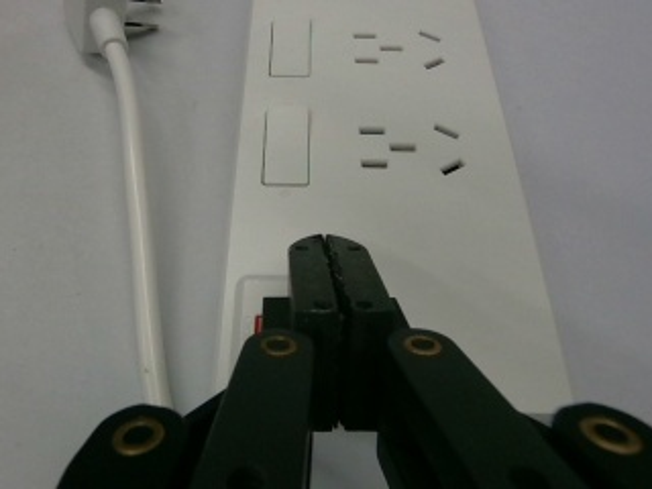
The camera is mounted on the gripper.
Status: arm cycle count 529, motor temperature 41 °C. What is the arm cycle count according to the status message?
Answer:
529 cycles
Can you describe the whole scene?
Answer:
A black gripper with brass-coloured rings at its joints reaches over a white power strip lying on a pale surface. The strip has groups of slots and rectangular panels, and a bit of red shows beside the gripper. A white cable with a plug lies to the left.
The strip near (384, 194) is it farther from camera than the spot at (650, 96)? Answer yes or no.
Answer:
No
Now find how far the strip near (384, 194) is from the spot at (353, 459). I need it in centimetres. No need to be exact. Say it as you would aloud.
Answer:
Seven centimetres
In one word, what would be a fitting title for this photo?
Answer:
Electricity
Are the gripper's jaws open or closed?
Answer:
The gripper's jaws are closed, with their tips together.
